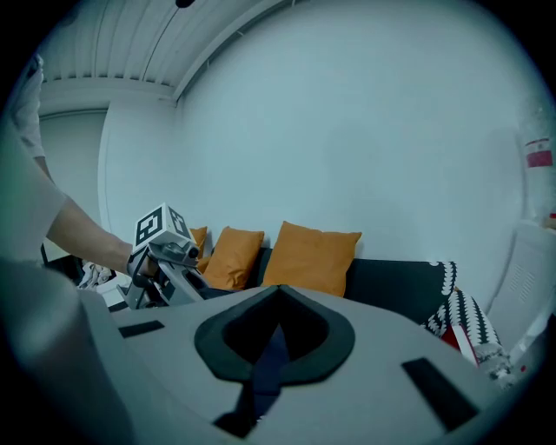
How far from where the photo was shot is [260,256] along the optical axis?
826 millimetres

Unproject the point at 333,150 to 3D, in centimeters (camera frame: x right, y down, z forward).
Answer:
(24.5, -32.1, 53.8)

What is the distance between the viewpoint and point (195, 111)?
113.3 cm

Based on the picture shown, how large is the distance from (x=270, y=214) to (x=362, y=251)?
540 millimetres

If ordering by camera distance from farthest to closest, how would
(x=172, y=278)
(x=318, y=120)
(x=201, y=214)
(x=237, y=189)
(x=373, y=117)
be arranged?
(x=201, y=214), (x=237, y=189), (x=318, y=120), (x=373, y=117), (x=172, y=278)

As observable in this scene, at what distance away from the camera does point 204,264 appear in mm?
995

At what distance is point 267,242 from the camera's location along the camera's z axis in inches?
33.52

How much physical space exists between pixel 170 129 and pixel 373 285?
105.64 inches

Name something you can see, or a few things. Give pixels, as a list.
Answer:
- dark blue strap [271, 352]

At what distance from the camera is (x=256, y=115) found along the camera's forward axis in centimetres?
71.6

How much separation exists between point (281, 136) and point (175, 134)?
1.86 metres

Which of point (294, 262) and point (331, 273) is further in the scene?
point (294, 262)

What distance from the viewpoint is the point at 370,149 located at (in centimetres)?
45.2

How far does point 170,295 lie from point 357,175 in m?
0.67

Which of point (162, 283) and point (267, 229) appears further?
point (267, 229)

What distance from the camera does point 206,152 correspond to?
106.2cm

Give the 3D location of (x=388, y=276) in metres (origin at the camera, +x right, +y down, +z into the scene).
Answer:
(0.471, 0.242, 0.446)

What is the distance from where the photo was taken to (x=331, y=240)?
0.50 meters
